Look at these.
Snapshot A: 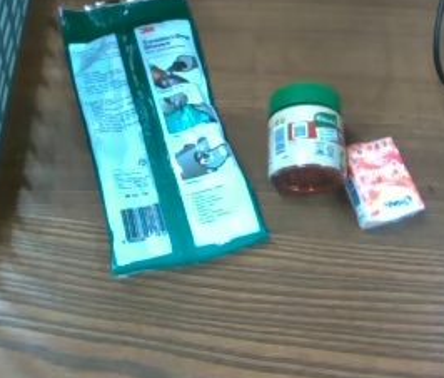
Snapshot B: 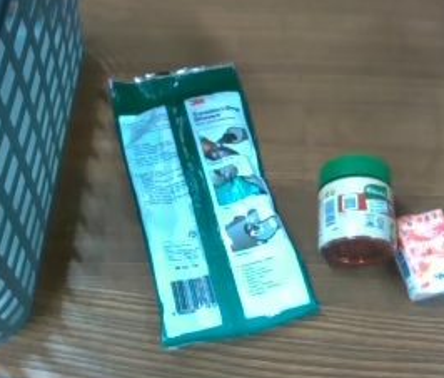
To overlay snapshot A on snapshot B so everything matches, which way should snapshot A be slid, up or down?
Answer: Down.
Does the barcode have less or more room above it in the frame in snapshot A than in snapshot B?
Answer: Less.
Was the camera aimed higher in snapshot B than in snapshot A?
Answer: Yes.
